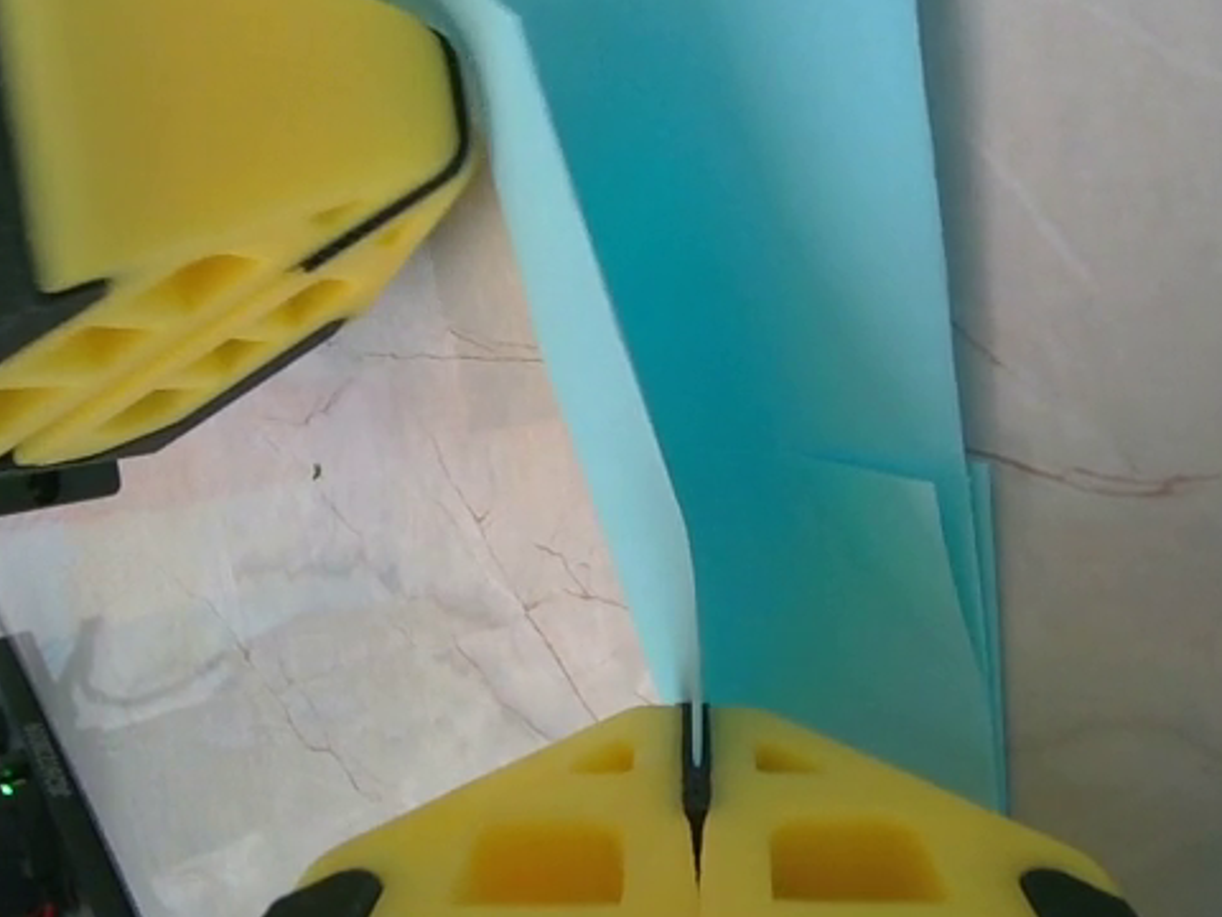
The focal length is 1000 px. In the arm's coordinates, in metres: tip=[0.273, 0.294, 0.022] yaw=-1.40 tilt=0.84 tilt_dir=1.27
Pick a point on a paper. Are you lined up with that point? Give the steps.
Paper: pixel (721, 192)
Going straight down, the gripper lands at: (789, 717)
Offset right in the picture ≈ -0.004 m
Offset up in the picture ≈ 0.053 m
Picture right, in the arm's axes = (cos(yaw), sin(yaw)) = (cos(-1.40), sin(-1.40)) = (0.170, -0.985)
Picture up, in the arm's axes = (-sin(yaw), cos(yaw)) = (0.985, 0.170)
Move = offset right × picture right + offset up × picture up = -0.004 × (0.170, -0.985) + 0.053 × (0.985, 0.170) = (0.052, 0.013) m
Target = tip + move = (0.273, 0.294) + (0.052, 0.013) = (0.325, 0.307) m
Distance to move = √(0.052² + 0.013²) = 0.054 m
Lined up (within 0.02 m)? 0.054 ≥ 0.02, so no
